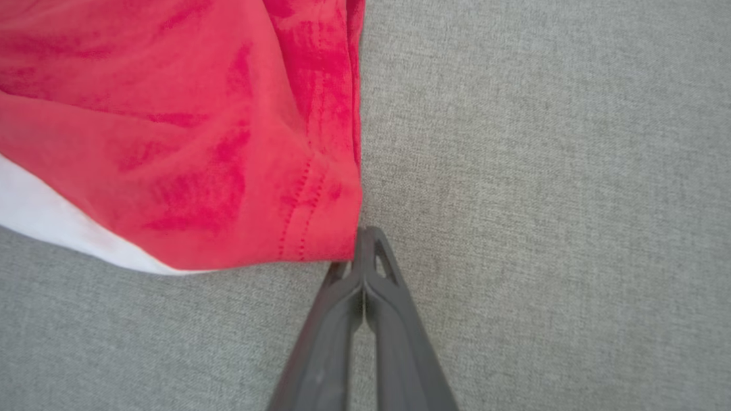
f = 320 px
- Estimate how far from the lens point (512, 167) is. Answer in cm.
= 13
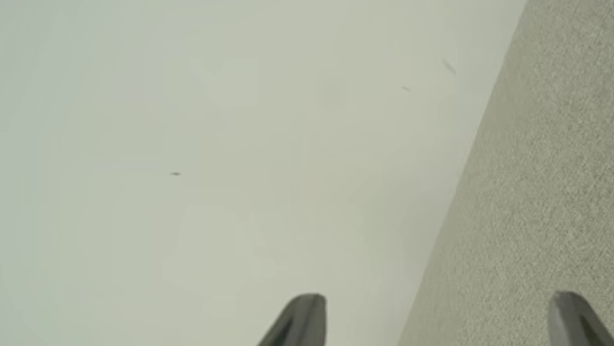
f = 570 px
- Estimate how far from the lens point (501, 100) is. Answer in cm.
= 36
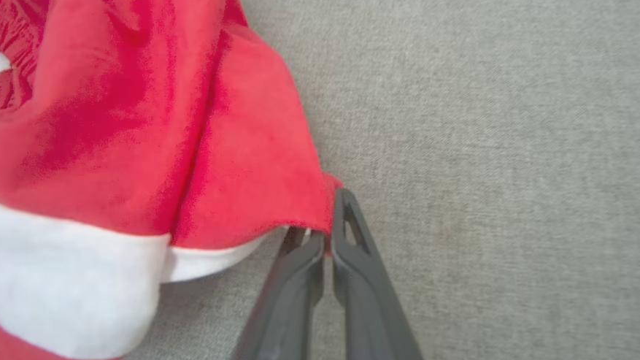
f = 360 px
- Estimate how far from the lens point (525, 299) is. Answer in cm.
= 12
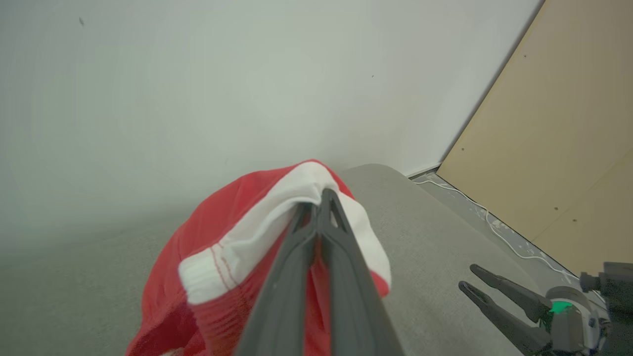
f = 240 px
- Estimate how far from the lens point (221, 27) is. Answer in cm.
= 36
